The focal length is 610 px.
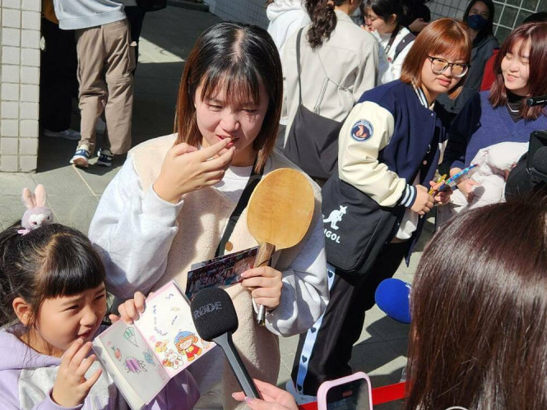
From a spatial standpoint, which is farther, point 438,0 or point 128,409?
point 438,0

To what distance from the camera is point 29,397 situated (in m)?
1.54

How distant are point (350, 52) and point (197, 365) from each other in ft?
7.46

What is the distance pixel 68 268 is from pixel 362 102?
5.45 ft

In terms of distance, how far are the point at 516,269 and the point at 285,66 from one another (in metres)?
2.71

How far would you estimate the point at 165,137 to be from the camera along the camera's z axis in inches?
70.2

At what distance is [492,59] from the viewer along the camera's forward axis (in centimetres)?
461

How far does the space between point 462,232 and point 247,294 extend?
80 centimetres

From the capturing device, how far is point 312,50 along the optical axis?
349 cm

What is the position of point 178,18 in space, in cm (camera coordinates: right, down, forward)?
(-170, -335, 1090)

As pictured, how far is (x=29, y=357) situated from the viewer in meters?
1.59

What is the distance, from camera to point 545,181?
184 cm

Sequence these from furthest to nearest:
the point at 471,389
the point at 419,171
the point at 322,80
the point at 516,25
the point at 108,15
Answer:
the point at 516,25 > the point at 108,15 > the point at 322,80 > the point at 419,171 > the point at 471,389

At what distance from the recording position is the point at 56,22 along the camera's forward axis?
4.93 metres

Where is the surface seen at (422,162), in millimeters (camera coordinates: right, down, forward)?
(708, -204, 2906)

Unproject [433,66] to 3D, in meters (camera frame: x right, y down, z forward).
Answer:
(0.74, -0.64, 2.82)

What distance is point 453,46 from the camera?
281 cm

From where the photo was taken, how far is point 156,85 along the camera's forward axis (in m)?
7.22

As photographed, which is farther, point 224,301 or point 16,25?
point 16,25

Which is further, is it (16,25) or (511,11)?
(511,11)

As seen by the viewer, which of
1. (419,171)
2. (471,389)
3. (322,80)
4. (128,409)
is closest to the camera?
(471,389)

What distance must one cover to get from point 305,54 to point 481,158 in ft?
3.77

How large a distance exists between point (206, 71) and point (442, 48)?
155 centimetres
